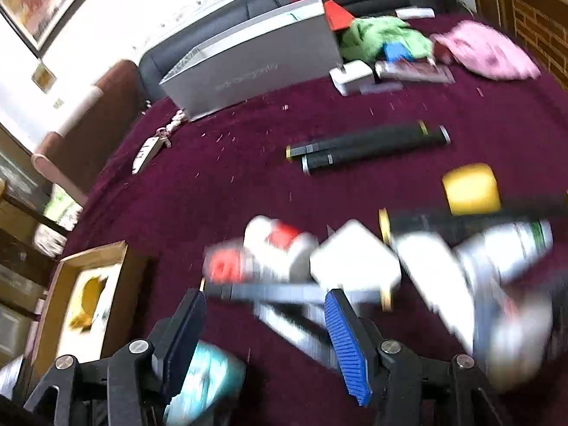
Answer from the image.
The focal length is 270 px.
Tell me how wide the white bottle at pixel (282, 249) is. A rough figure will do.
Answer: 4 centimeters
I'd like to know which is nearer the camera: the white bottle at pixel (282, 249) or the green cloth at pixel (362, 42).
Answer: The white bottle
